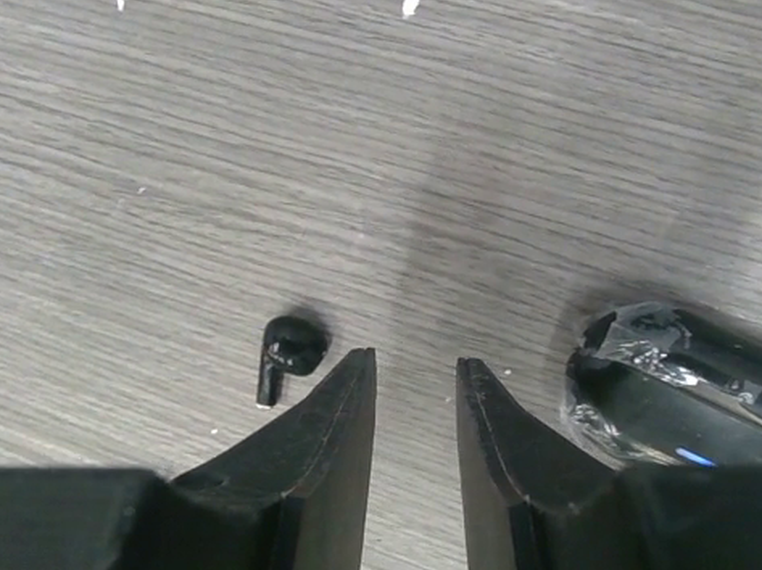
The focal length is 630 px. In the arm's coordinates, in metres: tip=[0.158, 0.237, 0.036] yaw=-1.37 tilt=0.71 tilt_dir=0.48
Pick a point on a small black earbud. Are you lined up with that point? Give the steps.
Small black earbud: at (295, 346)
Spot straight below the gripper: (434, 351)
Gap right in the picture ≈ -0.038 m
Gap up in the picture ≈ 0.001 m
Picture right, in the arm's axes = (cos(yaw), sin(yaw)) = (cos(-1.37), sin(-1.37)) = (0.199, -0.980)
Picture up, in the arm's axes = (-sin(yaw), cos(yaw)) = (0.980, 0.199)
Move = gap right × picture right + gap up × picture up = -0.038 × (0.199, -0.980) + 0.001 × (0.980, 0.199) = (-0.007, 0.037) m
New position = tip + move = (0.158, 0.237) + (-0.007, 0.037) = (0.151, 0.274) m
Distance to move = √((-0.007)² + 0.037²) = 0.038 m
Lined up (within 0.02 m)? 0.038 ≥ 0.02, so no
